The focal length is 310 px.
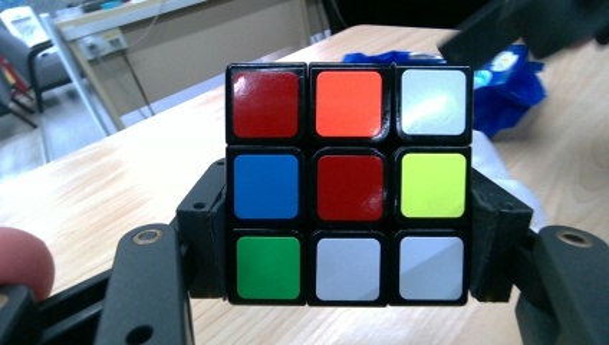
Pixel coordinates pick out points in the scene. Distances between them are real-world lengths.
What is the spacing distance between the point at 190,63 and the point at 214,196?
1.597 m

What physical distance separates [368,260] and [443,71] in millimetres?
52

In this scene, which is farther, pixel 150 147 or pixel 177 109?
pixel 177 109

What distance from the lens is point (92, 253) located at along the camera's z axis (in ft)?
0.809

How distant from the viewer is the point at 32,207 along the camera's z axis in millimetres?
317

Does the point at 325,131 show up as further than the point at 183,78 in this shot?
No

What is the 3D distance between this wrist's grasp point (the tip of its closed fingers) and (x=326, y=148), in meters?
0.033

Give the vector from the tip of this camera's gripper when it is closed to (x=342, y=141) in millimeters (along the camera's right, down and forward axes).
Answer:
(0, -10, -31)

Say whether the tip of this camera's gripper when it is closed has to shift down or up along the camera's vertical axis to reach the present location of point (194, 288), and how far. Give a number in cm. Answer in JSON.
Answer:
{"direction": "down", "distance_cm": 2.7}

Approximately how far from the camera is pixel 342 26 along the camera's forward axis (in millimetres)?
1405

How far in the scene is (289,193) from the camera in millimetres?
81

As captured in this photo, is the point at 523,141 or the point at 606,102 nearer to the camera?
the point at 523,141

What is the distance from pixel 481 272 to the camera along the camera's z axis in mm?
76

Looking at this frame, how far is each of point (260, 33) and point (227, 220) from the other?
5.754 feet

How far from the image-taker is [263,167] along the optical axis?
8.1 centimetres

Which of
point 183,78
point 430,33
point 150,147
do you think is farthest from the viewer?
point 183,78

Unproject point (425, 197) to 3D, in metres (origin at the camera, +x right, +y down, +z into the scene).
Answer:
(0.031, 0.006, 0.080)

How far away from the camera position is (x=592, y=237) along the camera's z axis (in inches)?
2.61

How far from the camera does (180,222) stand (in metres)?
0.074

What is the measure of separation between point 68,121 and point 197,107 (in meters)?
2.601

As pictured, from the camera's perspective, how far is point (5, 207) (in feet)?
1.073

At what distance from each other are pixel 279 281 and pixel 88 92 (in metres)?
1.702

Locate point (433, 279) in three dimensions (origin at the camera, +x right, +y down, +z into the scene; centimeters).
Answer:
(3.3, 2.7, 8.0)

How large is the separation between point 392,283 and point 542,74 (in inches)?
14.99

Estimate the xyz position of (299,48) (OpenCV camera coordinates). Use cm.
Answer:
(-2.8, -73.6, 184.1)

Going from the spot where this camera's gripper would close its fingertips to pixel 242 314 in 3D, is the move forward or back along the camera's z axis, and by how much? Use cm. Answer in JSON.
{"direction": "forward", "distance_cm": 7.1}

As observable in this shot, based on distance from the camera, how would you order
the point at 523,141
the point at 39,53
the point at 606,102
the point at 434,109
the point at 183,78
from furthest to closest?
the point at 39,53, the point at 183,78, the point at 606,102, the point at 523,141, the point at 434,109
